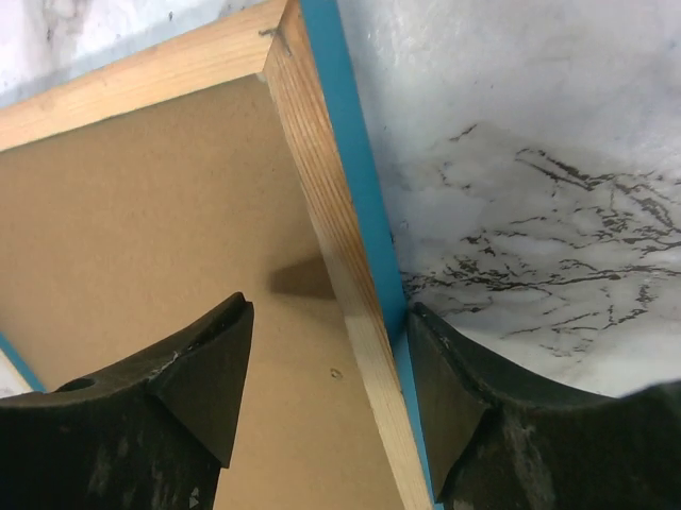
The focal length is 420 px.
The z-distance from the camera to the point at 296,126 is 11.8 cm.
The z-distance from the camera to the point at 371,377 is 15.7 cm.
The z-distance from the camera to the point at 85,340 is 25.9 cm.
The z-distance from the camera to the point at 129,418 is 6.4 cm.
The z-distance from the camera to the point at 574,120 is 10.0 cm.
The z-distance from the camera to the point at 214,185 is 15.1 cm.
